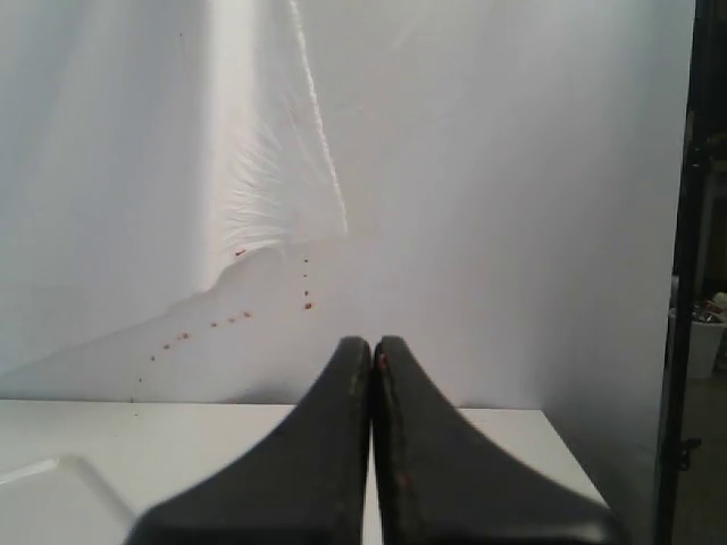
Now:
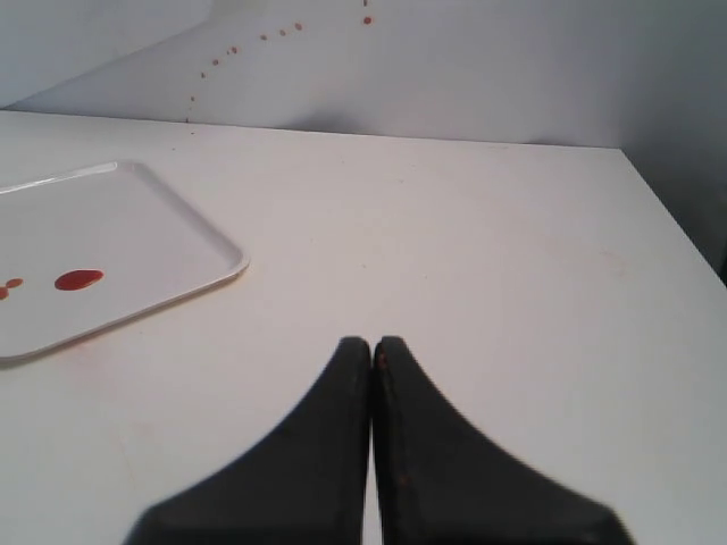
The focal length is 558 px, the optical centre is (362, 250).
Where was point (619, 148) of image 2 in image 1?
[540, 409]
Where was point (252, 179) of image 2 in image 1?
[195, 468]
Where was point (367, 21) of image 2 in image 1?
[308, 306]
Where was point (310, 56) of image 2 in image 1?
[256, 338]
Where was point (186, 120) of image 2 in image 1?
[132, 400]
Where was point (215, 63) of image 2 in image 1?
[166, 347]
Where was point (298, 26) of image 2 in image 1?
[246, 314]
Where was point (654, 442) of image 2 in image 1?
out of view
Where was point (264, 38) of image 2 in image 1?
[214, 325]
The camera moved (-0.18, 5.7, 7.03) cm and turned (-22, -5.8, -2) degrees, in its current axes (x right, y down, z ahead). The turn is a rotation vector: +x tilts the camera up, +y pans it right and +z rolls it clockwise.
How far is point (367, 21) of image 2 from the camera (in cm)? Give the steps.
In image 1: (308, 306)
Lens distortion: small
With the camera's turn undone = (308, 306) rotated by (22, 5.8, 2) degrees = (366, 86)
Parallax in y = 86 - 21 = 65 px
Pixels from centre = 86 - 250 = -164 px
Depth = (focal length * move down - pixels from centre * move ahead) / parallax = (558 * 5.7 - (-164) * 7.03) / 65 = (3180.6 - (-1152.92)) / 65 = 4333.52 / 65 = 66.7 cm
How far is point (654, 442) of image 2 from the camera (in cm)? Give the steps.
In image 1: out of view, so can't triangulate
Depth ≈ 33.4 cm
